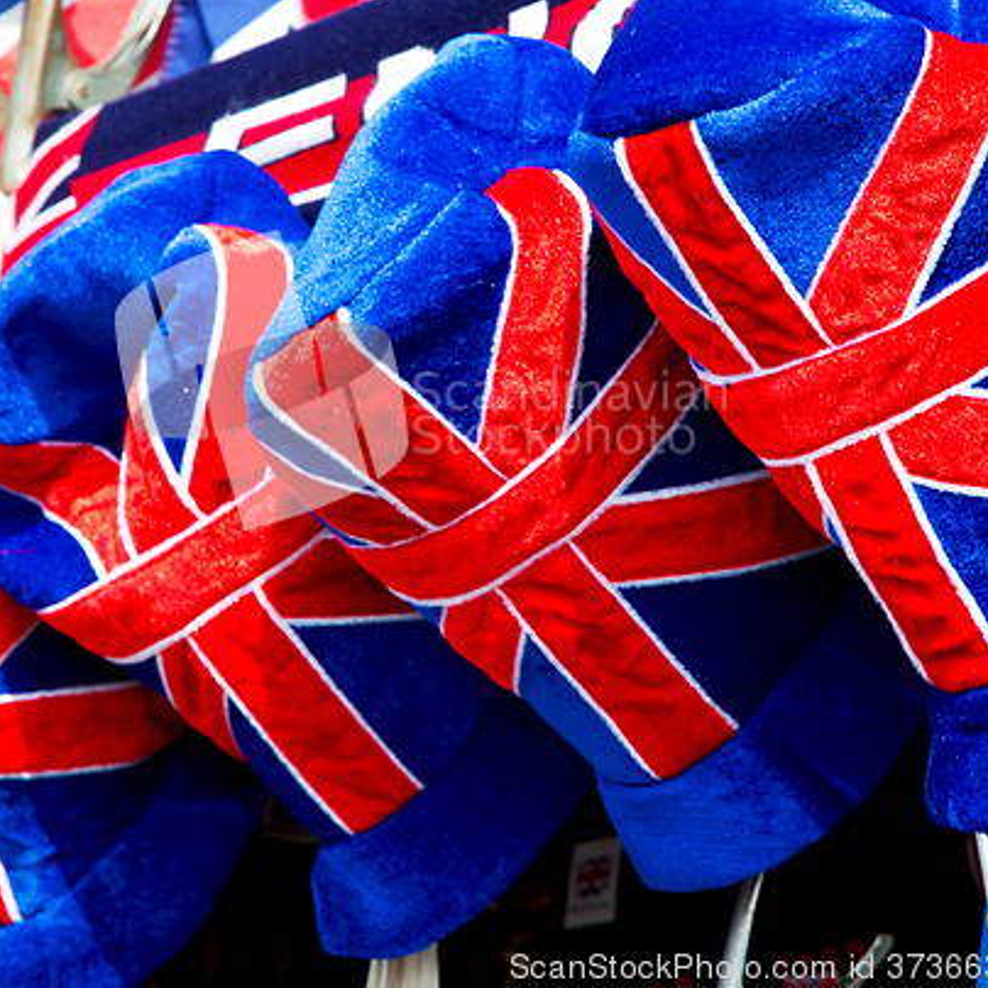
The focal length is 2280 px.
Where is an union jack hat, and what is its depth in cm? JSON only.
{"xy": [566, 478], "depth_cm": 77.1}
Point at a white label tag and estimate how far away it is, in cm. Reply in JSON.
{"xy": [593, 884], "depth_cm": 101.4}
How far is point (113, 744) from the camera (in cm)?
96.0
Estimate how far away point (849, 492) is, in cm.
70.9
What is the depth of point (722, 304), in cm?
70.8
